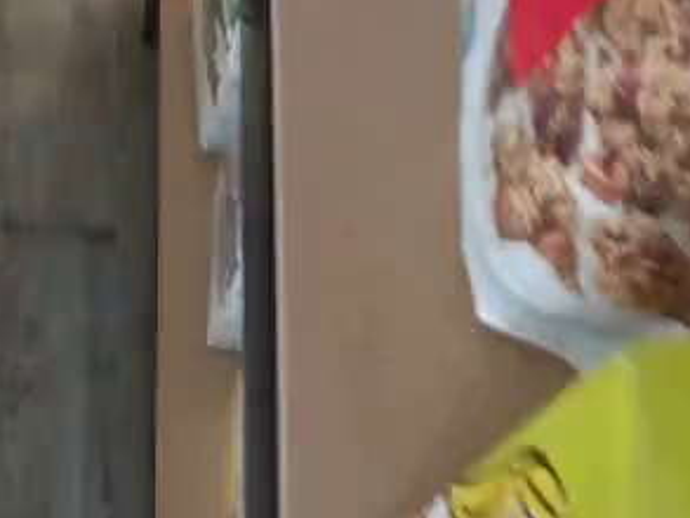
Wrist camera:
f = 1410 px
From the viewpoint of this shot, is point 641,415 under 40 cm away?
Yes
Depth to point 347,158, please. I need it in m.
Its depth is about 0.351 m.
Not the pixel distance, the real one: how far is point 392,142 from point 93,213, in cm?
Straight line: 79.5 cm.
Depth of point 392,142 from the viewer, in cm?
The depth is 35.5 cm.
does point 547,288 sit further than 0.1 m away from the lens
Yes
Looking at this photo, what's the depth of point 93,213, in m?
I'd say 1.123 m.
